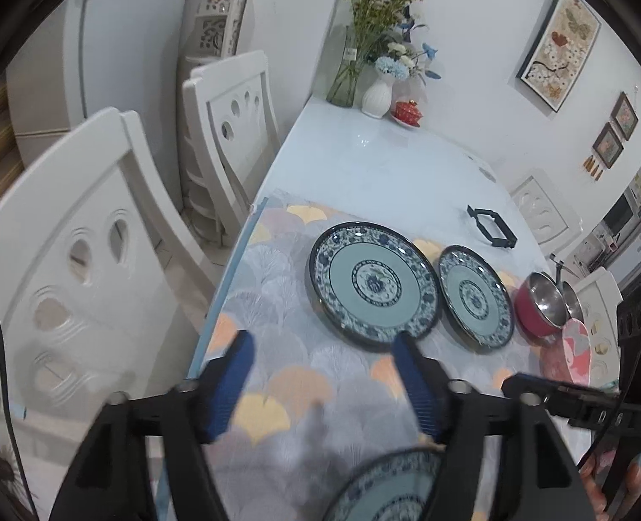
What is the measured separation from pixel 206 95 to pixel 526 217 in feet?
3.42

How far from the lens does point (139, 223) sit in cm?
25.9

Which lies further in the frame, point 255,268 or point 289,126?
point 289,126

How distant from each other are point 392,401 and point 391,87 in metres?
0.86

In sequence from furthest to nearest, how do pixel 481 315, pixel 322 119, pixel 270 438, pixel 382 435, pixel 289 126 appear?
pixel 289 126
pixel 322 119
pixel 481 315
pixel 382 435
pixel 270 438

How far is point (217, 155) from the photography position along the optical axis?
0.39 meters

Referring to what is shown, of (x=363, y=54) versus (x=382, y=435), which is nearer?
(x=382, y=435)

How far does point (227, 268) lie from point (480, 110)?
1.06 meters

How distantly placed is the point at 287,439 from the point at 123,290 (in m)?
0.24

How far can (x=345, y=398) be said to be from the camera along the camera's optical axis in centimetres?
21.8

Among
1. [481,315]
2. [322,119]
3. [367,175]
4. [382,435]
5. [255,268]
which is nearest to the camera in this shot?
[382,435]

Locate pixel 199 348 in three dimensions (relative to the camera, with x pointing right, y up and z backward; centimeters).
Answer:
(-11.2, -8.0, -20.8)

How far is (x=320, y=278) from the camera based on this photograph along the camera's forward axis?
0.28 m

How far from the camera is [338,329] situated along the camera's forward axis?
26.2 centimetres

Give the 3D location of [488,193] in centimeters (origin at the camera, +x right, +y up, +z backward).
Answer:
(53.5, 21.5, -67.2)

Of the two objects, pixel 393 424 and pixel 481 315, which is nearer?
pixel 393 424

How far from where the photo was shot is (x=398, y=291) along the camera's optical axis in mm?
312

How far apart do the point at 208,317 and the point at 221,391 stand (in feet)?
0.56

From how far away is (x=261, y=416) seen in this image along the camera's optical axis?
0.617 feet

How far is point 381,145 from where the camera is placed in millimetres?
614

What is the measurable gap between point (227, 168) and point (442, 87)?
0.82 meters

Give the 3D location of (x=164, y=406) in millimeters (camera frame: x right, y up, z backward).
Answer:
(-49, -46, -60)

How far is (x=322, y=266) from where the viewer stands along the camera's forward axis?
29.8 centimetres
